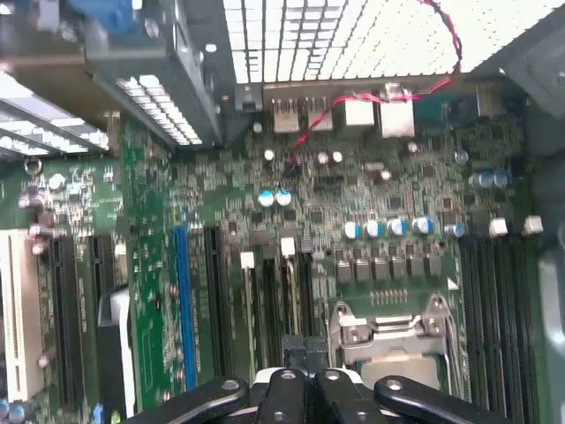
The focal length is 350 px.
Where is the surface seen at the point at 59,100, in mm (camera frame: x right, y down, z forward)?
(-87, -46, 137)

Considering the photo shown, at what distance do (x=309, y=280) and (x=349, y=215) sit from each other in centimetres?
4.3

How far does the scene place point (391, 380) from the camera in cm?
9.8

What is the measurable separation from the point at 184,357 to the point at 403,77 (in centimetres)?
18.1

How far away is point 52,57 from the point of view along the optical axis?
0.106 metres

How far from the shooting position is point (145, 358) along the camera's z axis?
0.425ft

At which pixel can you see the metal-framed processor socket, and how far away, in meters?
(397, 339), 0.194 meters

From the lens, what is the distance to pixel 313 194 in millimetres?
199

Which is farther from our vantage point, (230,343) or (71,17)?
(230,343)

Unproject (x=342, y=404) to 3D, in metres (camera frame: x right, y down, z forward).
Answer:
(0.015, 0.046, 0.086)

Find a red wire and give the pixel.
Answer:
[353,98]

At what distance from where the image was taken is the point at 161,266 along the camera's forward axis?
15.9cm

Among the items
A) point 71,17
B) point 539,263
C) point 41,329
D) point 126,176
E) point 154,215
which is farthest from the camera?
point 539,263

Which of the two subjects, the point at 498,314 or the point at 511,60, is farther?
the point at 498,314

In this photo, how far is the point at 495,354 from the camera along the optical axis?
0.201 meters

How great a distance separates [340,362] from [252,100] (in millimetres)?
150

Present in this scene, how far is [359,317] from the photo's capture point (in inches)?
7.68

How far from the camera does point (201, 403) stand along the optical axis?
86mm

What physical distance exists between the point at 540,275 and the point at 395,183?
10.4 centimetres
